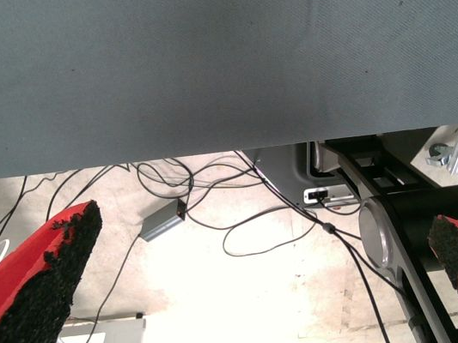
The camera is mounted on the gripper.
(1) What's your best estimate of how long the small grey box at (172, 213) is?
Solution: 23 centimetres
(2) the depth at the small grey box at (172, 213)?
Solution: 135 centimetres
(3) Before the grasp: does the small grey box at (172, 213) fit within a 13 centimetres grip aperture?
Solution: yes
